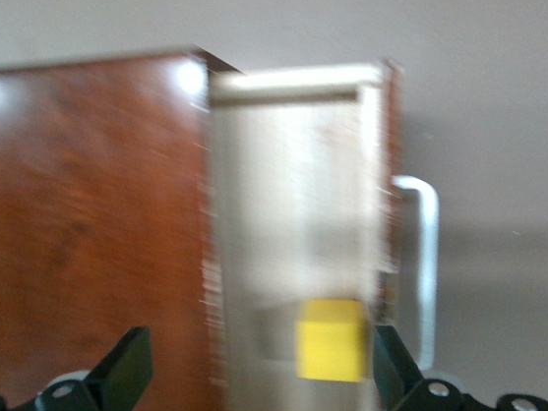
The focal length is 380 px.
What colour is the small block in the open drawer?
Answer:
The block is yellow.
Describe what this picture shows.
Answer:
A blurry view shows a reddish-brown wooden cabinet with its pale drawer pulled open, a yellow block in the drawer, a shiny bar handle on the right and dark gripper fingers at the bottom.
Can you measure the drawer at pixel x=294, y=208 to the handle at pixel x=427, y=259 in cm? Roughly is fine. Spell it out.
Answer:
Twenty-two centimetres.
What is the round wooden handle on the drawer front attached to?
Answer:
The handle isn't round or wooden; it is a curved, silvery-white bar attached to the drawer front.
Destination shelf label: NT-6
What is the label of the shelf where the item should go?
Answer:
Shelf NT-6
Find the depth of the drawer at pixel x=294, y=208. Give it in cm. Roughly is fine. Spell it out.
Answer:
Thirty centimetres.
